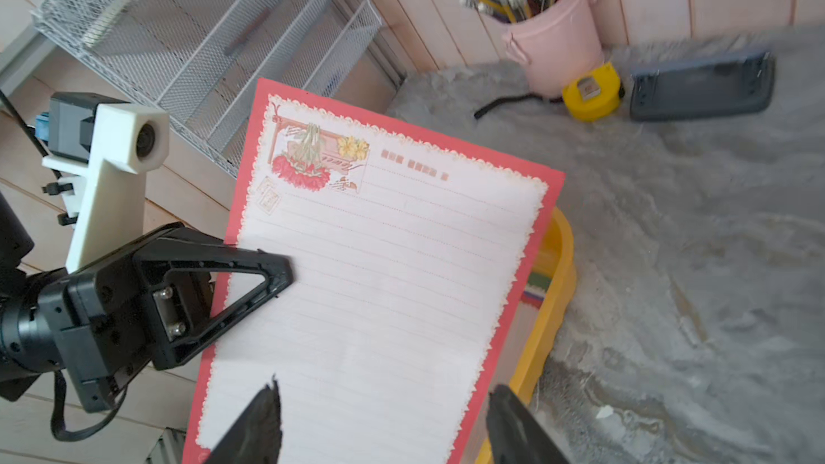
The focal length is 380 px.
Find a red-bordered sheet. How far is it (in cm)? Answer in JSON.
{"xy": [405, 217], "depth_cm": 19.3}
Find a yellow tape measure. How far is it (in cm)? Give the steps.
Position in the image: (592, 93)
Opposite edges: (584, 75), (605, 115)
Size in the image = √((605 - 584)² + (115 - 75)²) = 45 px
True size ≈ 5.1 cm
Distance from the camera = focal length · true size / size in the image = 380 · 5.1 / 45 = 43.1 cm
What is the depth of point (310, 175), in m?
0.20
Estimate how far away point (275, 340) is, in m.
0.21
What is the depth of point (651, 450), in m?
0.26
